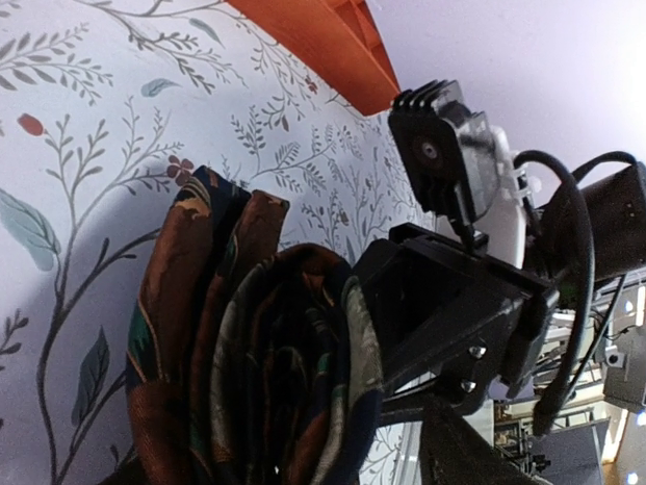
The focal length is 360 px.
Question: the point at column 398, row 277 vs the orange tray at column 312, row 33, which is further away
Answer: the orange tray at column 312, row 33

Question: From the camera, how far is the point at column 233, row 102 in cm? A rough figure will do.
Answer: 17 cm

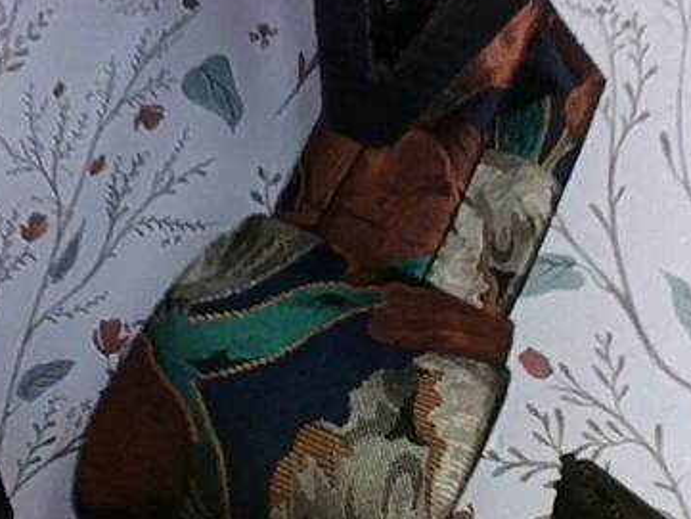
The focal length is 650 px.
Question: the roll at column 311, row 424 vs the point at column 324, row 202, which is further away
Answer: the point at column 324, row 202

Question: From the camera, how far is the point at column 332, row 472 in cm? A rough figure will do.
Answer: 10 cm

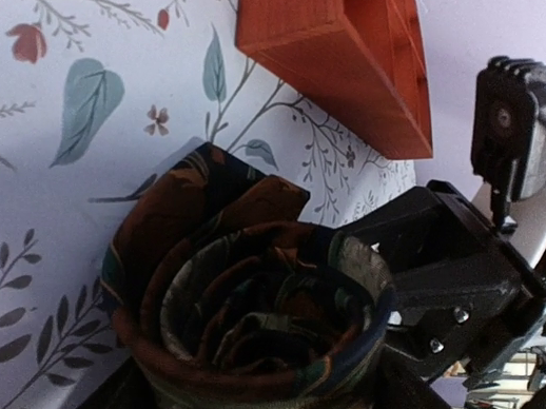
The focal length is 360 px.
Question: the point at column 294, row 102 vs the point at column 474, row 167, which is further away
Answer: the point at column 294, row 102

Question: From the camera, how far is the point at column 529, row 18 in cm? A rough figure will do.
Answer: 37 cm

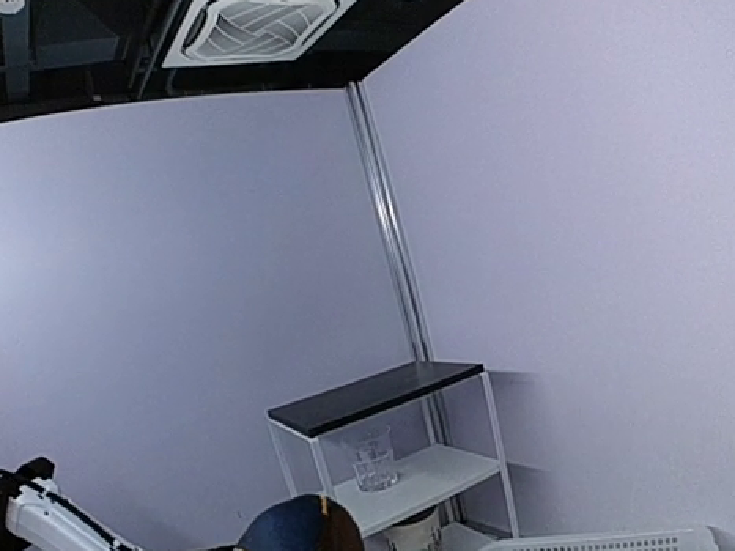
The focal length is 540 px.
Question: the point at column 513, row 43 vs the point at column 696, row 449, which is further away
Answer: the point at column 513, row 43

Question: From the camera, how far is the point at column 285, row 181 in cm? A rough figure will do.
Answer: 96 cm

